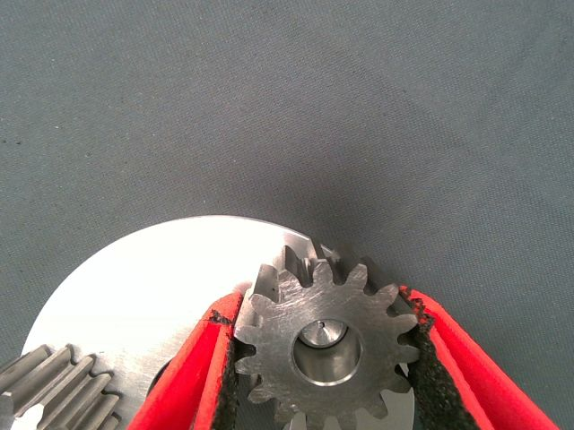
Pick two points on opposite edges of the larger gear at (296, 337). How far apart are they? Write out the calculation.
Actual span ~ 3.5 cm
Edge pixels: (236, 337), (398, 337)
Span in pixels = 398 - 236 = 162 px
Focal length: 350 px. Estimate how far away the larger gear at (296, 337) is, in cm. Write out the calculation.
Distance = focal length * actual span / span in pixels = 350 * 3.5 / 162 = 7.6 cm
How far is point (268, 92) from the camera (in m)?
0.12
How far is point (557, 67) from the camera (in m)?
0.12
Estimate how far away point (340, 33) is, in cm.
11.6
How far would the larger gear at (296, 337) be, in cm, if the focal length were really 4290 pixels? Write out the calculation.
Distance = focal length * actual span / span in pixels = 4290 * 3.5 / 162 = 92.7 cm
